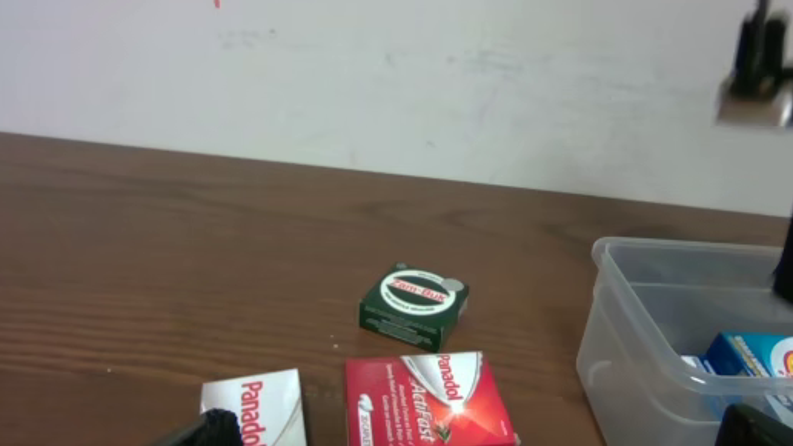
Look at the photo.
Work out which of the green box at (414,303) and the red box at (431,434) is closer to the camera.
the red box

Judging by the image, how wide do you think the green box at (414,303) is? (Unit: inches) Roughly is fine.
3 inches

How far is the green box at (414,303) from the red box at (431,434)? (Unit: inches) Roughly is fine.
5 inches

